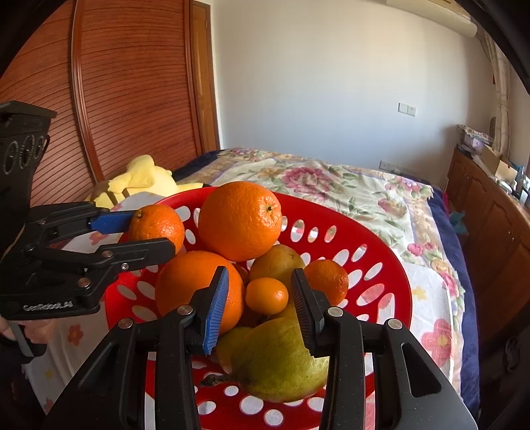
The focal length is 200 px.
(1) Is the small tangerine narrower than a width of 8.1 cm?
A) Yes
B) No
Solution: A) Yes
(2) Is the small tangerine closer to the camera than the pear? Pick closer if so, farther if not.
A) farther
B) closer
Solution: A) farther
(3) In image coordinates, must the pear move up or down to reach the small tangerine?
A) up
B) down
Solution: A) up
